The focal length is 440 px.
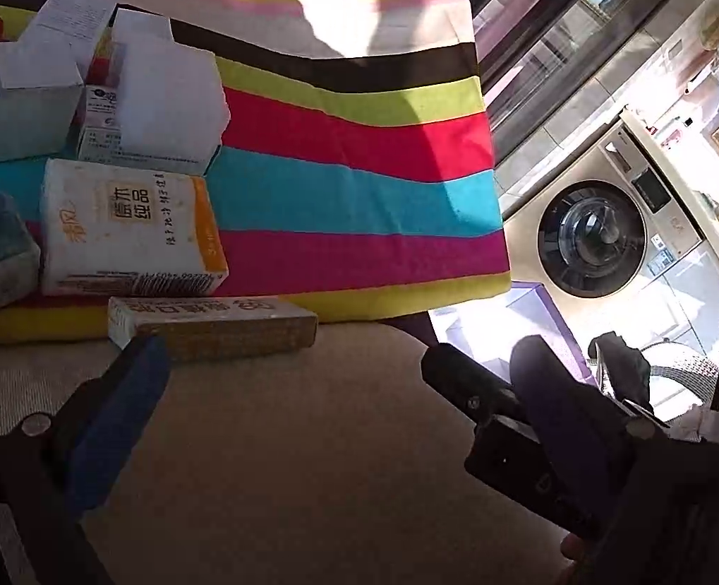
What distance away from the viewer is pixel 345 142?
354mm

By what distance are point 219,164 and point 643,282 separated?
180.5 cm

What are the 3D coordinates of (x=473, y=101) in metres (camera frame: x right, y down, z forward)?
(0.127, -0.203, 0.433)

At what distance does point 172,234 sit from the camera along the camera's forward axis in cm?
16.2

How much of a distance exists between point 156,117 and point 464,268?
277 mm

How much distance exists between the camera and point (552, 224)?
174.6 centimetres

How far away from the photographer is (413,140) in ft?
1.36

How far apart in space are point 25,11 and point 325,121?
264 millimetres

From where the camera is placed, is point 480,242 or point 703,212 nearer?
point 480,242

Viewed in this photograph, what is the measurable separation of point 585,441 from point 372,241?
0.781 feet

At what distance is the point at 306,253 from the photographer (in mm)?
251

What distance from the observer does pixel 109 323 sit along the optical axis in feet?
0.50

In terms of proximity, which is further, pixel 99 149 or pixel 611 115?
pixel 611 115

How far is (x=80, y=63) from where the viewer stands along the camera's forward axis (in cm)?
15.5

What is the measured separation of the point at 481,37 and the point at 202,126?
1.15m

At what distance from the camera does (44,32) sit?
0.14 meters

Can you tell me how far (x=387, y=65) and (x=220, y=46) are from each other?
0.618 ft

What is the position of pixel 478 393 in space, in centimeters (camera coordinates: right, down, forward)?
(4.4, 3.8, 15.5)

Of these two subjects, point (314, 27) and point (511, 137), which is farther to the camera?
point (511, 137)

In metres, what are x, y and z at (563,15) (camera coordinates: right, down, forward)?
(0.608, -0.761, 0.975)

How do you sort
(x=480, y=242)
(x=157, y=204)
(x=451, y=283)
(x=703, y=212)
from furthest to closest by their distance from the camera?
1. (x=703, y=212)
2. (x=480, y=242)
3. (x=451, y=283)
4. (x=157, y=204)

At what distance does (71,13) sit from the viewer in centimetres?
16.3

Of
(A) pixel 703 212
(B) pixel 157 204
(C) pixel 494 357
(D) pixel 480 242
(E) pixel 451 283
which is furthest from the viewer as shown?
(A) pixel 703 212
